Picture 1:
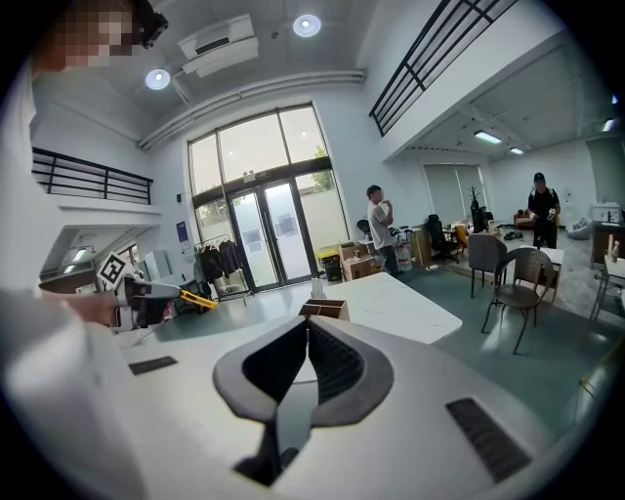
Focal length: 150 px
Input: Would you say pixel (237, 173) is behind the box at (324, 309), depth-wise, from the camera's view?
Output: yep
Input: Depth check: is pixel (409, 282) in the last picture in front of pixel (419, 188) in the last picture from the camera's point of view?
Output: yep
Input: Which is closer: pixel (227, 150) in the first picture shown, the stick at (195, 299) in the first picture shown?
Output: the stick at (195, 299) in the first picture shown
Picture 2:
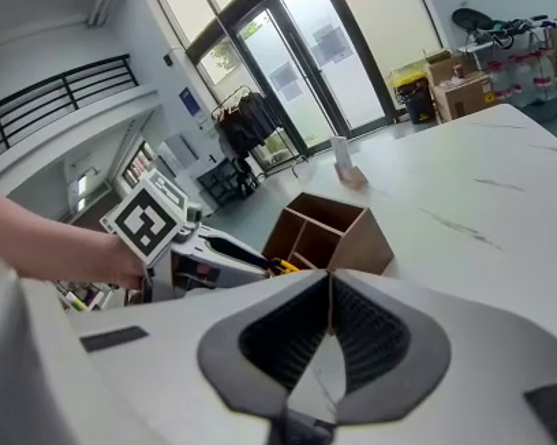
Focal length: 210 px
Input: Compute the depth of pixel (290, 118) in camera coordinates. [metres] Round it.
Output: 3.1 meters
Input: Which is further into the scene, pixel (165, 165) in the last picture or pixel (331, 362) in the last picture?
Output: pixel (165, 165) in the last picture
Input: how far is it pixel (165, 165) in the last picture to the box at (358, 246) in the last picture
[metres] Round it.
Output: 4.8 meters
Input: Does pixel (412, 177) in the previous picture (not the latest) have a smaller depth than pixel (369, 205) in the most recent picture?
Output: nope
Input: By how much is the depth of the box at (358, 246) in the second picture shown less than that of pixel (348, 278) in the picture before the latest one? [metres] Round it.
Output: 2.5 meters
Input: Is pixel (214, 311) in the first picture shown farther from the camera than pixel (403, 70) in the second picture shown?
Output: yep
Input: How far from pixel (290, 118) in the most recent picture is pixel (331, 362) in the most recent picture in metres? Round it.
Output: 3.4 meters
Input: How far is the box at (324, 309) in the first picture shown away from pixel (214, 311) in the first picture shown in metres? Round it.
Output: 3.4 meters
